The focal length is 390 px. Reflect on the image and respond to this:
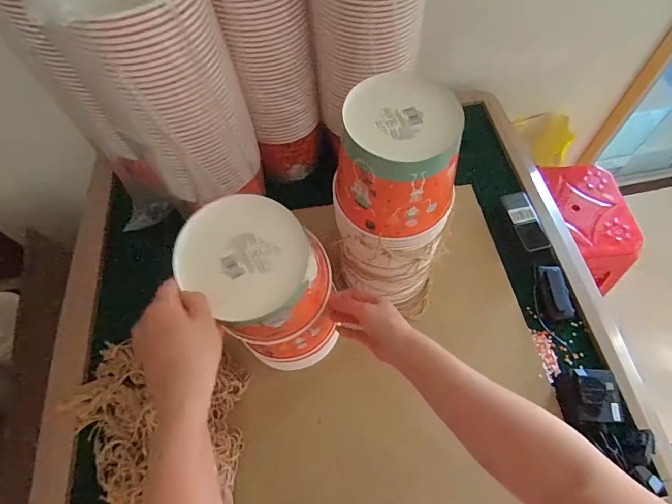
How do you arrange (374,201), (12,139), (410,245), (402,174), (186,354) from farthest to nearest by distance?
(12,139) → (410,245) → (374,201) → (402,174) → (186,354)

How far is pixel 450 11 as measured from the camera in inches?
46.33

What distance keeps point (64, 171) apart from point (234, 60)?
0.919m

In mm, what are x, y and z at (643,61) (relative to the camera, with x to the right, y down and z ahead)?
(931, -578, 1102)

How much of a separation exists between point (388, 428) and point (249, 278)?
356 mm

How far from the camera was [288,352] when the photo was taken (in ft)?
1.896

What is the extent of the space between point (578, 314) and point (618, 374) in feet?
0.371

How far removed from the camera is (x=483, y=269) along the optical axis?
785 mm

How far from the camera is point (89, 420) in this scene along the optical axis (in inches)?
25.16

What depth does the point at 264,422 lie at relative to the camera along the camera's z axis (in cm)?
61.9

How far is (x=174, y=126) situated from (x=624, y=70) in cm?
131.9

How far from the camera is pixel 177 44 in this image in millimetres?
446

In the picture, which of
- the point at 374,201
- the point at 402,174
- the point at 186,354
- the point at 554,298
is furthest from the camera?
the point at 554,298

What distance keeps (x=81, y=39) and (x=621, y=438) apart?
2.711 feet

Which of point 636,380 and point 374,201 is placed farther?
point 636,380

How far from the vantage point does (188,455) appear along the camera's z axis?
0.319 m

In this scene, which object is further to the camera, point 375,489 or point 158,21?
point 375,489

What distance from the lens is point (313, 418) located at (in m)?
0.619

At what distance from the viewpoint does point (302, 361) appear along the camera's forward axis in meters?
0.602

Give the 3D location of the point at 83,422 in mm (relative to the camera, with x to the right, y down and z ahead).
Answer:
(-376, 258, 637)

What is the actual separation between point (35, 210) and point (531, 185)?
1.345 m

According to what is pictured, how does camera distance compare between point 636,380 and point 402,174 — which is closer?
point 402,174

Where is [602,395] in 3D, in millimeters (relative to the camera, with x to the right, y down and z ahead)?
(408, 219, 564)
